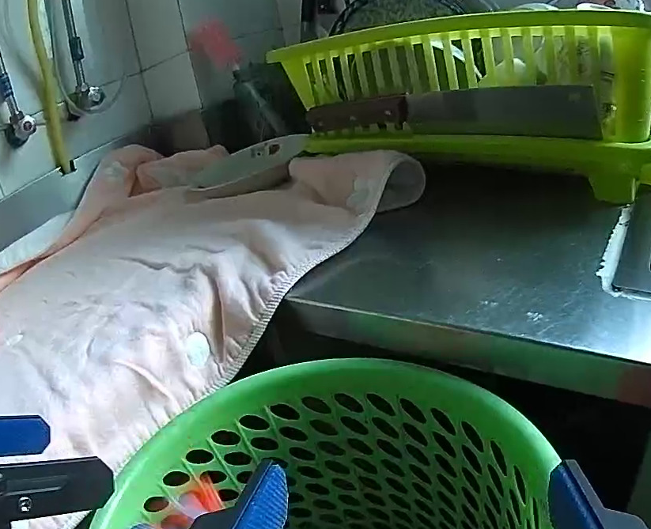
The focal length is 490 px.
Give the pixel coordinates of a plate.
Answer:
(250, 171)

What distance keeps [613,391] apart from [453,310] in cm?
11.0

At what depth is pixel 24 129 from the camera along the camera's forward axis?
2.100 feet

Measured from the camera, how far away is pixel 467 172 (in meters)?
0.520

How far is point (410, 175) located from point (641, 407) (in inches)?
11.35

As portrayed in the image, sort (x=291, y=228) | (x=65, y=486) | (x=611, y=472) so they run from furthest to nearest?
(x=291, y=228) → (x=611, y=472) → (x=65, y=486)

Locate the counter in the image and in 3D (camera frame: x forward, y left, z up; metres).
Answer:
[479,273], at (0.326, -0.106, -0.005)

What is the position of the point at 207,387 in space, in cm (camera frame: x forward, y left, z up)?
(35.0, 9.0, -8.8)

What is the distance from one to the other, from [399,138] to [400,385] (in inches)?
10.64

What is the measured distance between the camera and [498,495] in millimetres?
254

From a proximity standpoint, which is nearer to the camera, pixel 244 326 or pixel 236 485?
pixel 236 485

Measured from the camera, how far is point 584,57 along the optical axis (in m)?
0.338

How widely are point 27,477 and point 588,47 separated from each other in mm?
443

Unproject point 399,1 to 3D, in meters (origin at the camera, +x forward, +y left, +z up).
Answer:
(0.500, -0.071, 0.307)

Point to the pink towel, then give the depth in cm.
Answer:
(155, 313), 37.4 cm

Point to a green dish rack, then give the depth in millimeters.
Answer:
[495, 76], 402 millimeters

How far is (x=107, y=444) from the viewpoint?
11.70 inches

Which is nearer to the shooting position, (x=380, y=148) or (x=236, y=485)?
(x=236, y=485)

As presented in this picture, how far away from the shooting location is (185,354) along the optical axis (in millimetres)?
354

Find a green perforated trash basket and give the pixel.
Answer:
(535, 487)

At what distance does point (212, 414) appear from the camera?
313 mm

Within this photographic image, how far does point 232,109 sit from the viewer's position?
2.594 ft
